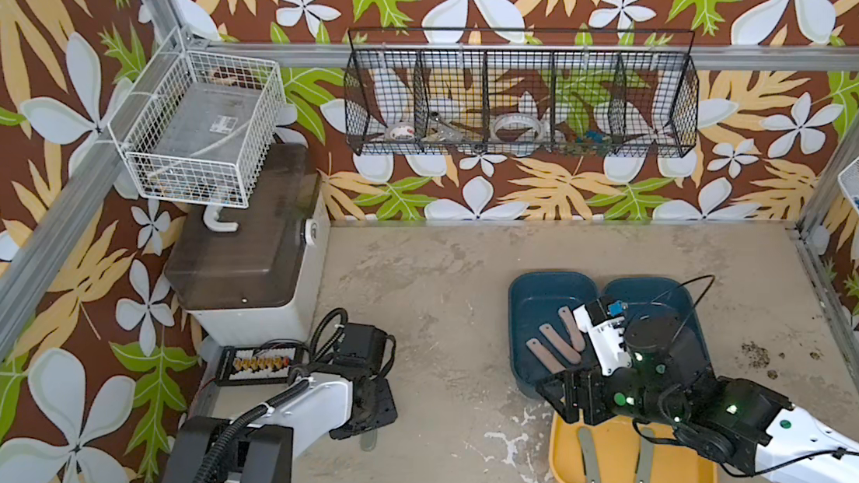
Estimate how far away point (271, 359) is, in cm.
99.6
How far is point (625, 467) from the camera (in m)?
0.90
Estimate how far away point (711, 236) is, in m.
1.22
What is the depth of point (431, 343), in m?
1.04
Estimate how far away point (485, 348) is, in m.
1.03
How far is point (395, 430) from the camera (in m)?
0.94
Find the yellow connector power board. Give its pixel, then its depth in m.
(236, 364), 0.987 m
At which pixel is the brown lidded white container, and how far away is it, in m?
(260, 271), 0.878 m
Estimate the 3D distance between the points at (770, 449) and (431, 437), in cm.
55.7
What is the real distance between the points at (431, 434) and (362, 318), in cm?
27.2
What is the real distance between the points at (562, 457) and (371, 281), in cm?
50.7
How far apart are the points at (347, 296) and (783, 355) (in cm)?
82.2
